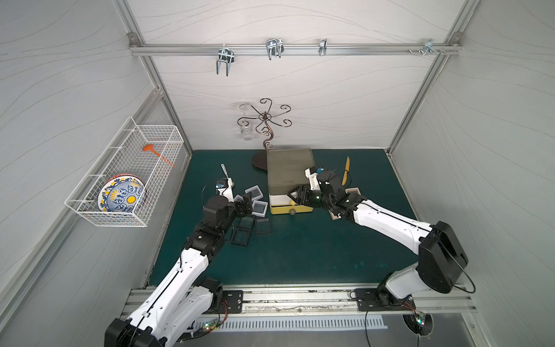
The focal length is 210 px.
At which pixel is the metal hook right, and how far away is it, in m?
(428, 46), 0.779 m
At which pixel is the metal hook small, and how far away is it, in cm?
(322, 50), 79.3 cm
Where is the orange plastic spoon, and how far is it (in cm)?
(149, 147), 79.8 cm
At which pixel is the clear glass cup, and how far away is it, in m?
(247, 135), 1.055 m
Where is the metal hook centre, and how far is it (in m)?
(274, 46), 0.782 m
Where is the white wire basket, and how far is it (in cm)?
(127, 186), 63.6 cm
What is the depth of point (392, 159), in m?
1.25
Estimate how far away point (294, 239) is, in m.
0.90
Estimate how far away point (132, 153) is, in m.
0.75
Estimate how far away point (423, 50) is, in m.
0.80
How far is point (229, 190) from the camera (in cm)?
69.5
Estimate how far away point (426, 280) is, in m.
0.48
